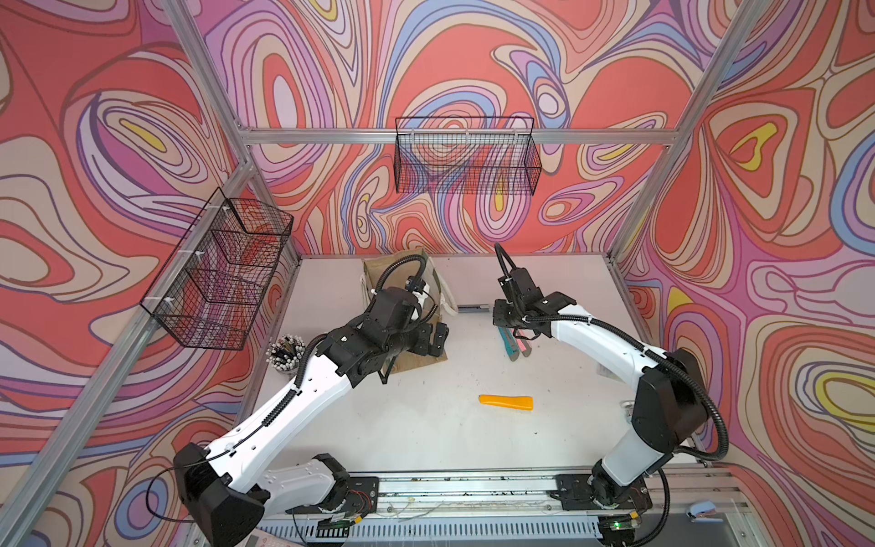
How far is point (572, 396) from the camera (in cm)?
90.5
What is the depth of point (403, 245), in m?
1.23
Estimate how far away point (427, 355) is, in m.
0.64
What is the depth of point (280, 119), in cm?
89.2
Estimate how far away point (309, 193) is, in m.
1.07
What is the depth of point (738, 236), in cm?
74.1
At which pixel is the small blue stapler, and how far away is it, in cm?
(706, 510), 71.7 cm
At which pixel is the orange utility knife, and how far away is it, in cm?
(512, 402), 88.1 cm
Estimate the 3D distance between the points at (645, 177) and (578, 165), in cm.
21.6
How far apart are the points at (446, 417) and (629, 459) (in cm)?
42.7
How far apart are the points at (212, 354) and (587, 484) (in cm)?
94.6
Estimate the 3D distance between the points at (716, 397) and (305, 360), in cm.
92.9
